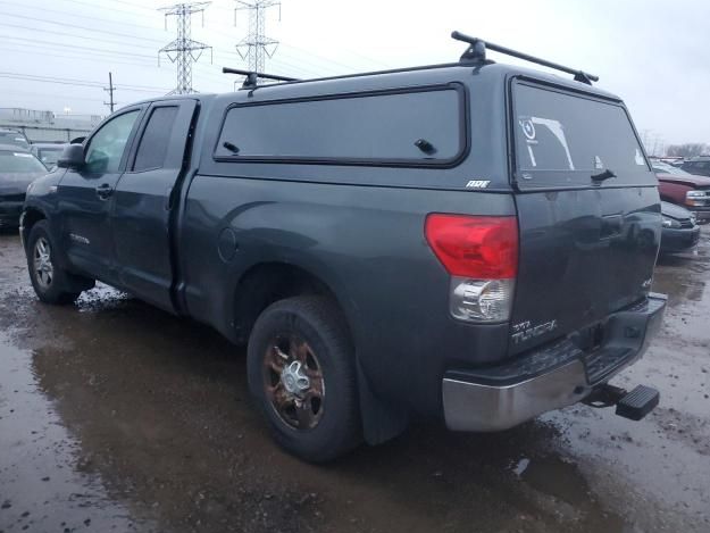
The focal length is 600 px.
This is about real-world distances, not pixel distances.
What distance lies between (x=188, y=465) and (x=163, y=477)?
0.51 feet

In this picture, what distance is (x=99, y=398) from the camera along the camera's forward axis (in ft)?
12.9

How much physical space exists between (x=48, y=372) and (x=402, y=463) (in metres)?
2.73

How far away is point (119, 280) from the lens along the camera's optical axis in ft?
15.1

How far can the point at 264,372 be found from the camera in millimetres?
3341

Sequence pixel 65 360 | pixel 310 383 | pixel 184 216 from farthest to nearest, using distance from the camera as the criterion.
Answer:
pixel 65 360
pixel 184 216
pixel 310 383

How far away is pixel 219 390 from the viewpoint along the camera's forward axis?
13.5 feet

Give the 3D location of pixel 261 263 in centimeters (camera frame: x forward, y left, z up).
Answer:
(326, 51, 2)

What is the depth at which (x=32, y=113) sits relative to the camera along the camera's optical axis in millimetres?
58211

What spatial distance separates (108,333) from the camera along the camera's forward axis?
521 cm

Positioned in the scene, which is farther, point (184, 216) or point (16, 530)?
point (184, 216)

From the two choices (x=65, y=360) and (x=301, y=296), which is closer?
(x=301, y=296)

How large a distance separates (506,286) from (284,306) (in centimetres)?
122

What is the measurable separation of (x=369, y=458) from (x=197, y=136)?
233 centimetres

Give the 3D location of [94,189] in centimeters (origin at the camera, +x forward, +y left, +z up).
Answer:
(477, 208, 62)

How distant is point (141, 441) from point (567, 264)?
2.49 metres

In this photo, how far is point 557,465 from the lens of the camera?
130 inches

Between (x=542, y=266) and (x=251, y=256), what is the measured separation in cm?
155

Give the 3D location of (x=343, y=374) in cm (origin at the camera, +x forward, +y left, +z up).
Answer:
(288, 5, -52)

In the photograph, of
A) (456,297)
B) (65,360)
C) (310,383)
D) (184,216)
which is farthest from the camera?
(65,360)

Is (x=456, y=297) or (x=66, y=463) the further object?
(x=66, y=463)

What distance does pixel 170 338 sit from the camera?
5.13m

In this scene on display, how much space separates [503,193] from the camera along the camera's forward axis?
241 centimetres
